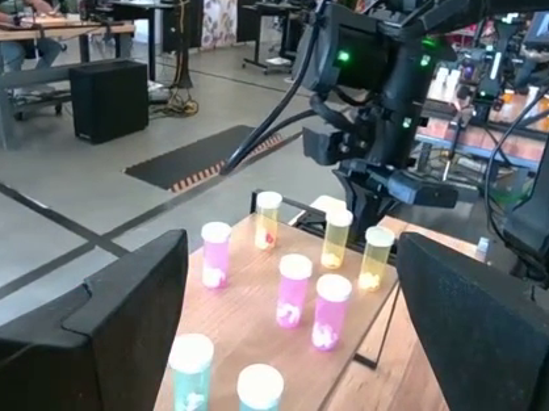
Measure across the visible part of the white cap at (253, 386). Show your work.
True span ≈ 2.7 cm
Edges: (237, 386), (283, 386)
Span in the image = 283 - 237 = 46 px
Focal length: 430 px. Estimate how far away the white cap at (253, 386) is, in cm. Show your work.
Distance = focal length × true span / span in the image = 430 × 2.7 / 46 = 25.2 cm
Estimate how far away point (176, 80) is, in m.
4.620
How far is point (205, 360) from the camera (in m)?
0.262
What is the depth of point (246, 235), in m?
0.501
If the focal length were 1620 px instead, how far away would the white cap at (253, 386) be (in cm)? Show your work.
Distance = focal length × true span / span in the image = 1620 × 2.7 / 46 = 95.1 cm
